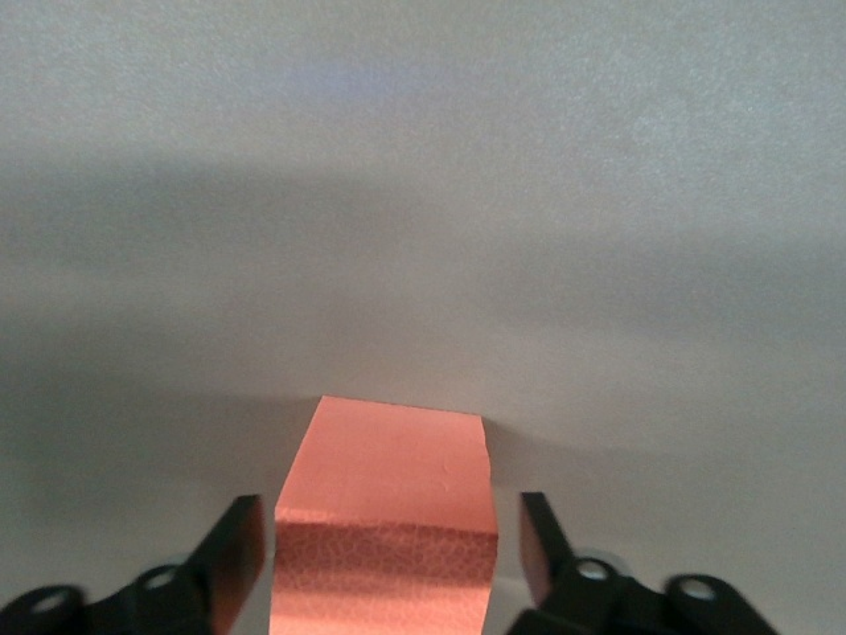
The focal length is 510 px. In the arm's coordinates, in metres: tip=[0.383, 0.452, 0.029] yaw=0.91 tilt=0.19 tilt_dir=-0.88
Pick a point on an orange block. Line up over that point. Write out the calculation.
Orange block: at (386, 509)
Going straight down, the gripper lands at: (392, 506)
Offset right in the picture: about 0.001 m
Offset up in the picture: about 0.020 m
Picture right, in the arm's axes = (cos(yaw), sin(yaw)) = (cos(0.91), sin(0.91)) = (0.614, 0.790)
Picture up, in the arm's axes = (-sin(yaw), cos(yaw)) = (-0.790, 0.614)
Move = offset right * picture right + offset up * picture up = 0.001 * (0.614, 0.790) + 0.020 * (-0.790, 0.614) = (-0.015, 0.013) m
Goal = tip + move = (0.383, 0.452) + (-0.015, 0.013) = (0.368, 0.465) m
Length of the move = sqrt((-0.015)^2 + 0.013^2) = 0.01985 m
Lined up already (within 0.02 m)? 0.01985 < 0.02, so yes
